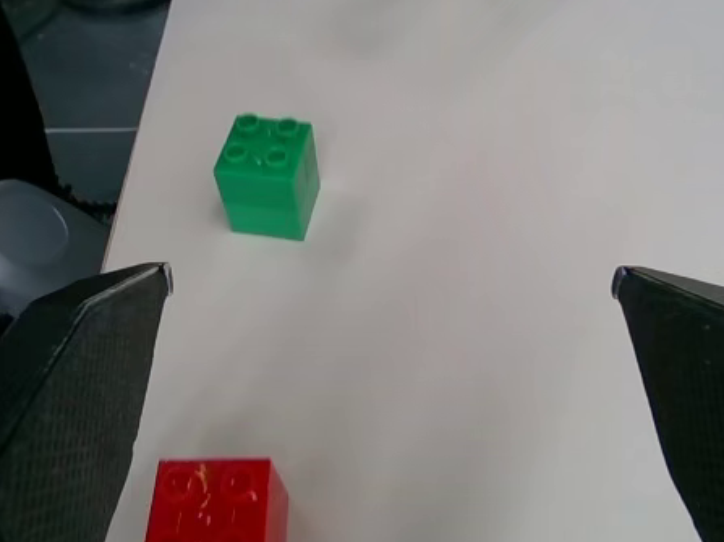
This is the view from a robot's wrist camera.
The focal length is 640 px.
Q: From where this photo was taken, how far away is the spot at (132, 241) (centimetres)? Format: JSON
A: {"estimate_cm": 26.0}
Q: From where this photo was taken, how far away is the spot at (57, 224) (centimetres)? Format: JSON
A: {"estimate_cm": 42.9}
Q: From where this photo was taken, how far away is the spot at (33, 207) (centimetres)? Format: JSON
A: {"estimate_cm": 41.9}
Q: From where this photo was taken, how far away is the spot at (133, 249) (centimetres)? Format: JSON
A: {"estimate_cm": 25.8}
Q: From where this photo was taken, how far away is the spot at (668, 366) (centimetres)? Format: JSON
A: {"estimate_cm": 8.6}
